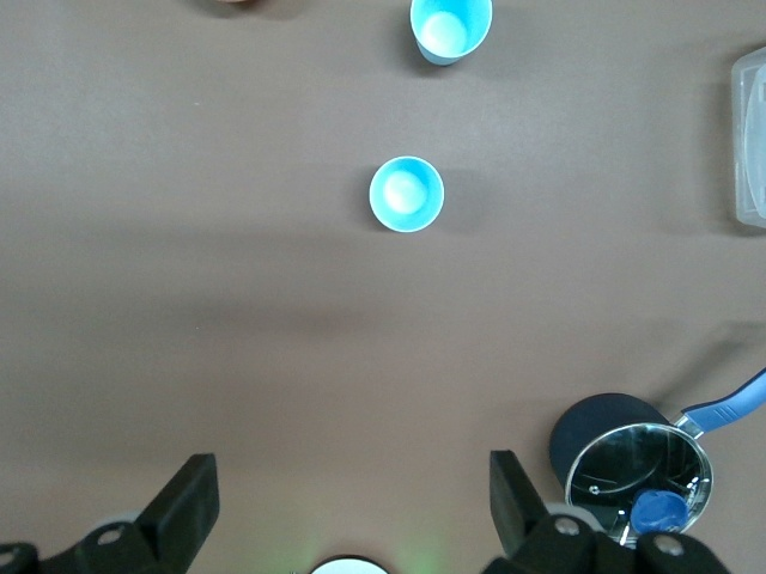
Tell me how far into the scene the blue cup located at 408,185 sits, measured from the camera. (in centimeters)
53.9 cm.
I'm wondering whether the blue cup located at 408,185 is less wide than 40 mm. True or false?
False.
